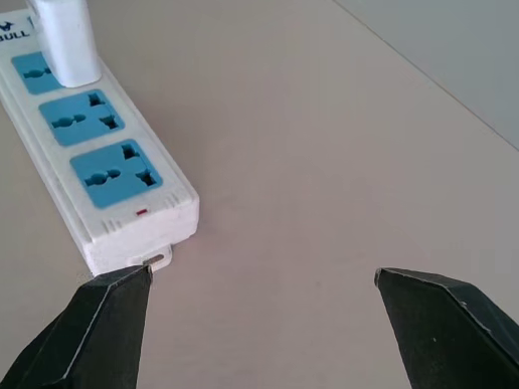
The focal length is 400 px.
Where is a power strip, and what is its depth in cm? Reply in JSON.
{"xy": [127, 201], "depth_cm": 18.0}
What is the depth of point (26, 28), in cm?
23.3
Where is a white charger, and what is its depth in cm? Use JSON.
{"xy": [61, 24], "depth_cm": 18.9}
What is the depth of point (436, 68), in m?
0.36
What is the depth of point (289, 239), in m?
0.24
